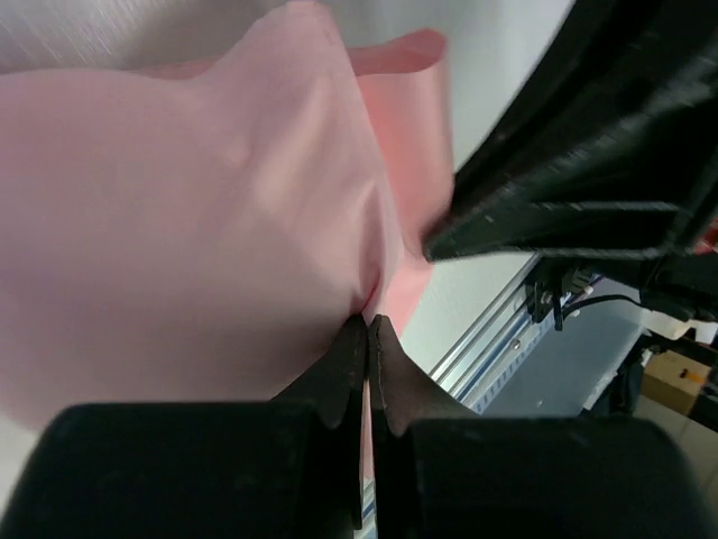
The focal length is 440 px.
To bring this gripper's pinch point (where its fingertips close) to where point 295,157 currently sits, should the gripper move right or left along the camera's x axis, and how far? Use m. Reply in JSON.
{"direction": "left", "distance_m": 0.019}

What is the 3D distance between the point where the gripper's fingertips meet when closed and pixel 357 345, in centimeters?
3.8

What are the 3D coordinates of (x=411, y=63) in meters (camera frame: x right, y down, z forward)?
(0.013, -0.059, 0.124)

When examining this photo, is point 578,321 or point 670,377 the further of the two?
point 670,377

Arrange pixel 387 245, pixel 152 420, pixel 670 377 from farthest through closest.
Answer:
pixel 670 377, pixel 387 245, pixel 152 420

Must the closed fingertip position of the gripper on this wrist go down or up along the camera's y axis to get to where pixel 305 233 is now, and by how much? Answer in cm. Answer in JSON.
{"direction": "up", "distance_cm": 2.9}

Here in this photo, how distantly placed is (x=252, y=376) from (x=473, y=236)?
8.2cm

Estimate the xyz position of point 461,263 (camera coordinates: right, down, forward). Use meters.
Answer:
(0.067, -0.005, 0.303)

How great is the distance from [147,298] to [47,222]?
0.099 ft

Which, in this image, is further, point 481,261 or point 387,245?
point 481,261

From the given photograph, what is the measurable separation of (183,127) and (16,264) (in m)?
0.055

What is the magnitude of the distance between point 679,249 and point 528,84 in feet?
0.230

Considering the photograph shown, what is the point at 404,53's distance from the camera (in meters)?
0.129

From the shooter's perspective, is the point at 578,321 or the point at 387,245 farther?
the point at 578,321

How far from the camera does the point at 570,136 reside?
0.117m

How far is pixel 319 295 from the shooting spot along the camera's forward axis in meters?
0.125

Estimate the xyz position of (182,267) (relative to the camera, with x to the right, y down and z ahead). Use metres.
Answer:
(-0.047, -0.001, 0.113)

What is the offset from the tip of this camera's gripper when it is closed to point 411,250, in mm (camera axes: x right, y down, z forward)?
(16, -26, 8)

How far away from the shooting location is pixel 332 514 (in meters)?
0.061

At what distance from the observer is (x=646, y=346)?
1.067 meters

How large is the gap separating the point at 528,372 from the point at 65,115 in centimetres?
48.6

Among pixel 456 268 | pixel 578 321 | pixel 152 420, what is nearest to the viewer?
pixel 152 420

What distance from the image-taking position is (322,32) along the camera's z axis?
0.116 m

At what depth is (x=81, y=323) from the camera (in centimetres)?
11.5

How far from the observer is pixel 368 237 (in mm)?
131

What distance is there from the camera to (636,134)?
10.8cm

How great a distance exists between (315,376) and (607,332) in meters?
0.716
